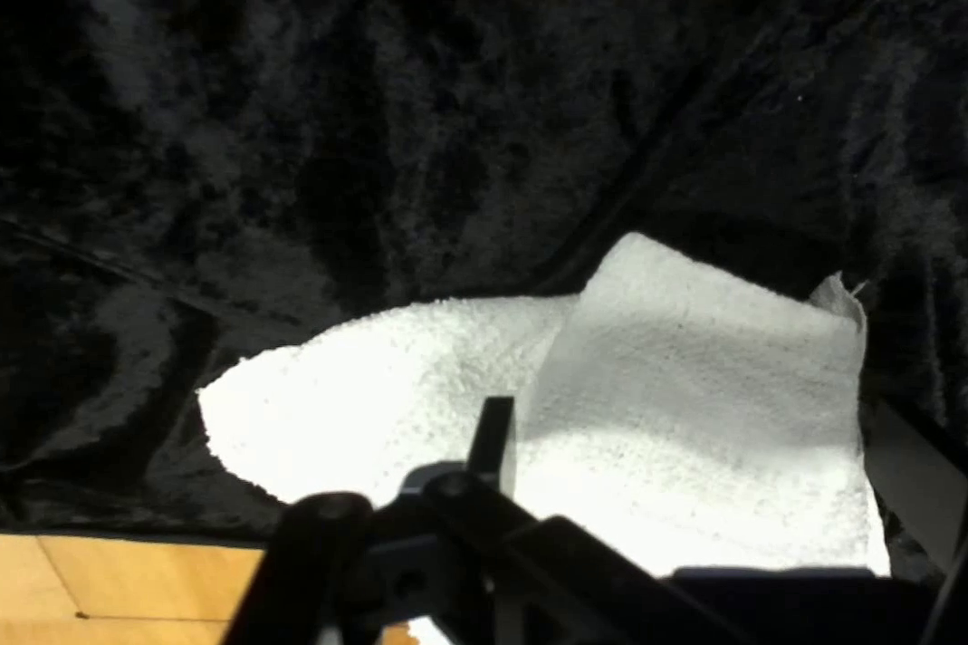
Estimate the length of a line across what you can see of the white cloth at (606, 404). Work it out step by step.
True size ≈ 20.2 cm
Edges: (200, 406), (857, 404)
Size in pixels = √((857 - 200)² + (406 - 404)²) = 657 px
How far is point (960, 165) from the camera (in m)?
0.178
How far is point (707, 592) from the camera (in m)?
0.091
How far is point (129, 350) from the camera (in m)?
0.216
